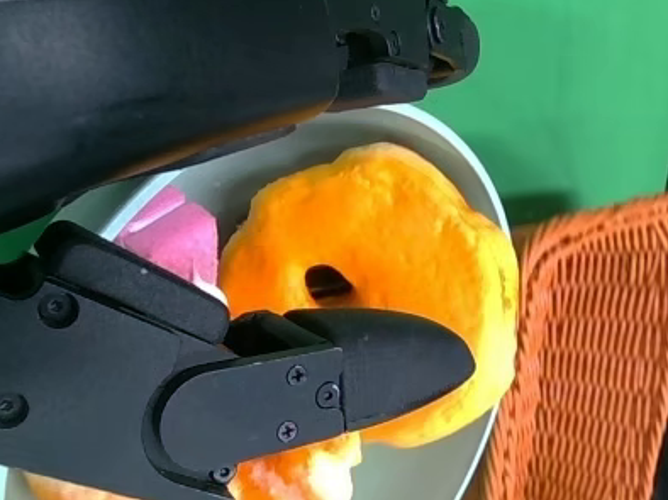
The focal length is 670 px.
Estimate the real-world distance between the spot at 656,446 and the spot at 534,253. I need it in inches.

About 9.6 inches

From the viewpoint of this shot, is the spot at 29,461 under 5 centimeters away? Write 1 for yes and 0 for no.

0

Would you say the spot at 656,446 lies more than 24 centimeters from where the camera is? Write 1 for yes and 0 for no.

1

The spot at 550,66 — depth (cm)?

About 42.6 centimeters

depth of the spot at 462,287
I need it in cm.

About 19.3 centimeters

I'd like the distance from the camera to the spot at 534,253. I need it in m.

About 0.301 meters

